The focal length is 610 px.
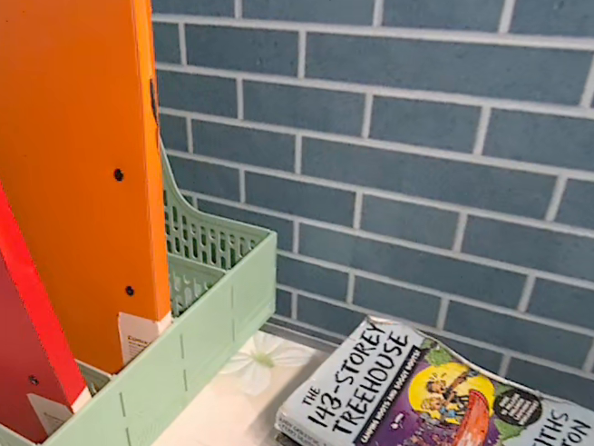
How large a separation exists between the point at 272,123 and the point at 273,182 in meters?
0.053

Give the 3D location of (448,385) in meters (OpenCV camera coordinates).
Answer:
(0.113, 0.121, 0.489)

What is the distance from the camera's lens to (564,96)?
1.659 ft

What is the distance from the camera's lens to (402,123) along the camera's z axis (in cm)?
55.7

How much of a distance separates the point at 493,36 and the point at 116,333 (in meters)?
0.349

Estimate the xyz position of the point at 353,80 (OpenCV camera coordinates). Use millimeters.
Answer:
(39, -103, 561)

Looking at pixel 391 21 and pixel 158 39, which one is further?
pixel 158 39

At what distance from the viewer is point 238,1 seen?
0.576 meters

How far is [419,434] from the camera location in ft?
1.489

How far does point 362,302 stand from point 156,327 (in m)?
0.243

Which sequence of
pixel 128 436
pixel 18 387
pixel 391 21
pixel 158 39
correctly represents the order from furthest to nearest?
pixel 158 39 → pixel 391 21 → pixel 128 436 → pixel 18 387

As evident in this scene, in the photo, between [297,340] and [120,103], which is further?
[297,340]

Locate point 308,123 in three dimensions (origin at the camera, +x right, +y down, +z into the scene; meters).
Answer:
(0.004, -0.077, 0.589)

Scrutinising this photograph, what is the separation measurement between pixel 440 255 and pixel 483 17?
17.9 cm

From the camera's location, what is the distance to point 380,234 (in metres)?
0.604

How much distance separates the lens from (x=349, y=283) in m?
0.637

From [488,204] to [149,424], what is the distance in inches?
12.84

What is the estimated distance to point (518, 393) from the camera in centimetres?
48.0

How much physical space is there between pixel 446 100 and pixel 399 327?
0.553 feet

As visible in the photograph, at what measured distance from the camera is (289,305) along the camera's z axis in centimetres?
67.7

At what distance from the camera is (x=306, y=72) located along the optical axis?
575 millimetres

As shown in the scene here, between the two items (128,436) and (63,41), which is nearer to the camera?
(63,41)

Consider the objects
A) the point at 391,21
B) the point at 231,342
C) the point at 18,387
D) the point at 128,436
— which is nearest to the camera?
the point at 18,387
